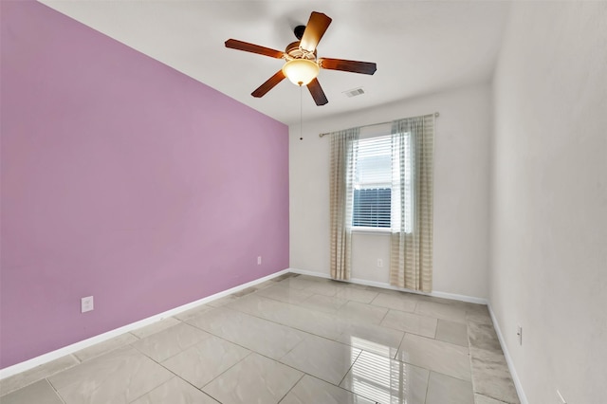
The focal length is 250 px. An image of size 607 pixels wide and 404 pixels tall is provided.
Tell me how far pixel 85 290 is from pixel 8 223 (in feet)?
2.40

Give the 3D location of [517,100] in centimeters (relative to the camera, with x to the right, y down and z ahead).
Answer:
(146, -70, 171)

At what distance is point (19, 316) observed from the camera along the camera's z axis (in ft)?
5.85

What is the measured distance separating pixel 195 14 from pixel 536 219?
2696 millimetres

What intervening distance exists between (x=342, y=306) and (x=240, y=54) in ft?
9.77

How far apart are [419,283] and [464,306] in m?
0.54

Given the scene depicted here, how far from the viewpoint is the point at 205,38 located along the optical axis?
7.41 ft

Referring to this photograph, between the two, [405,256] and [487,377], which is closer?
[487,377]

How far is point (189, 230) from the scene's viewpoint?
2934 millimetres

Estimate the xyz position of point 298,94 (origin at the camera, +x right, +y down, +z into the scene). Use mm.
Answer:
(-69, -1430, 3332)

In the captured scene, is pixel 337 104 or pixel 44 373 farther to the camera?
pixel 337 104

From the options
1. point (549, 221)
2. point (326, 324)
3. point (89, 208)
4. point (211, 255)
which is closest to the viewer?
point (549, 221)

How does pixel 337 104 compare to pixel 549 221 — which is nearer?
pixel 549 221

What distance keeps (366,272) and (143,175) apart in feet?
10.5

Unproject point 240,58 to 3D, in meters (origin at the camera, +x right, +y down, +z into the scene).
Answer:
(-0.64, -1.46, 2.54)

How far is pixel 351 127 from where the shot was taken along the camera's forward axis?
13.0 ft

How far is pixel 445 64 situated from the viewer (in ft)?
8.76

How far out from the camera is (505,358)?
1.93 m

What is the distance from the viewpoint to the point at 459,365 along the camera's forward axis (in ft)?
6.18

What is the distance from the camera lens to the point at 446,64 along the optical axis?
2.67 metres

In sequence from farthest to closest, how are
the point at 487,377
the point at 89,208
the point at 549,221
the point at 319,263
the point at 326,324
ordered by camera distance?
the point at 319,263
the point at 326,324
the point at 89,208
the point at 487,377
the point at 549,221

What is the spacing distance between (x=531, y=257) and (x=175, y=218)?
9.97ft

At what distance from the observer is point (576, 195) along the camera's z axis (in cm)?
90
